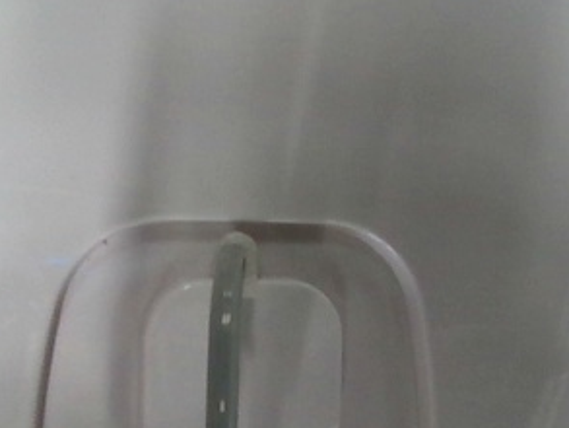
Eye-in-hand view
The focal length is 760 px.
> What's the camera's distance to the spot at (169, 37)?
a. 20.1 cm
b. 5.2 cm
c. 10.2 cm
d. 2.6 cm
a.
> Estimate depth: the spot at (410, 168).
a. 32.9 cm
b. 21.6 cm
b.
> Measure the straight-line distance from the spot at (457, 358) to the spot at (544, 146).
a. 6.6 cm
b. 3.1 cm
a.
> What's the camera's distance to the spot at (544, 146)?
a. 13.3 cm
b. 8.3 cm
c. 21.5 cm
c.
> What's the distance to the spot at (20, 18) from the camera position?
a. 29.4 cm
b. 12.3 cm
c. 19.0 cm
c.
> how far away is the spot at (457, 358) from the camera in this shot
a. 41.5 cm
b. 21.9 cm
b.
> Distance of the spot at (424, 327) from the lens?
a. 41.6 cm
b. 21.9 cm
b.
